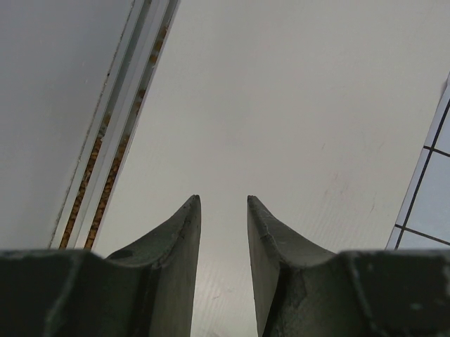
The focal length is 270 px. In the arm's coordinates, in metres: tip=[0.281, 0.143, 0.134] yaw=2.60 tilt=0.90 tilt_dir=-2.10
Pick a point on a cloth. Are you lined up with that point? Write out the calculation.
Cloth: pixel (432, 182)
Where the gripper would land if lowered vertically: (227, 190)
Gap right in the image ~ 0.202 m
Gap up in the image ~ 0.005 m
Image right, in the arm's axes = (cos(yaw), sin(yaw)) = (cos(2.60), sin(2.60)) = (-0.857, 0.516)
Image up, in the arm's axes = (-sin(yaw), cos(yaw)) = (-0.516, -0.857)
Move = gap right * image right + gap up * image up = 0.202 * (-0.857, 0.516) + 0.005 * (-0.516, -0.857) = (-0.176, 0.100) m
New position = tip + move = (0.281, 0.143) + (-0.176, 0.100) = (0.105, 0.243) m
Distance to move = sqrt((-0.176)**2 + 0.100**2) = 0.202 m
Lined up (within 0.02 m)? 0.202 >= 0.02, so no
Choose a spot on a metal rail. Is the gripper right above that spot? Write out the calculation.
Metal rail: pixel (112, 154)
Where the gripper would land if lowered vertically: (227, 190)
Gap right in the image ~ -0.122 m
Gap up in the image ~ 0.038 m
Image right, in the arm's axes = (cos(yaw), sin(yaw)) = (cos(2.60), sin(2.60)) = (-0.857, 0.516)
Image up, in the arm's axes = (-sin(yaw), cos(yaw)) = (-0.516, -0.857)
Move = gap right * image right + gap up * image up = -0.122 * (-0.857, 0.516) + 0.038 * (-0.516, -0.857) = (0.085, -0.096) m
New position = tip + move = (0.281, 0.143) + (0.085, -0.096) = (0.366, 0.047) m
Distance to move = sqrt(0.085**2 + (-0.096)**2) = 0.128 m
Lined up (within 0.02 m)? 0.128 >= 0.02, so no
